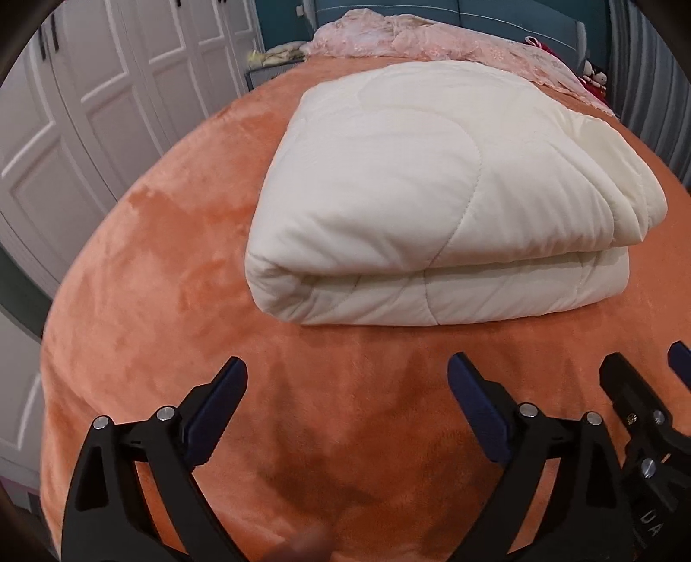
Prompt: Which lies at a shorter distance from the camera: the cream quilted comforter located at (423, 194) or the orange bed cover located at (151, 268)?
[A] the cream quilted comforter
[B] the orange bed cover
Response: [A] the cream quilted comforter

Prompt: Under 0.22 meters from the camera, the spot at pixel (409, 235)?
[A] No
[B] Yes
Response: [B] Yes

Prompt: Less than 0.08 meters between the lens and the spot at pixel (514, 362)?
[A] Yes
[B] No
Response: [B] No

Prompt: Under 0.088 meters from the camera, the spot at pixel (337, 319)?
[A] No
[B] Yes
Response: [A] No

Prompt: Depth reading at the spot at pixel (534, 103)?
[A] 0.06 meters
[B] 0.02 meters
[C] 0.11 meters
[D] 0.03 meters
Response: [C] 0.11 meters

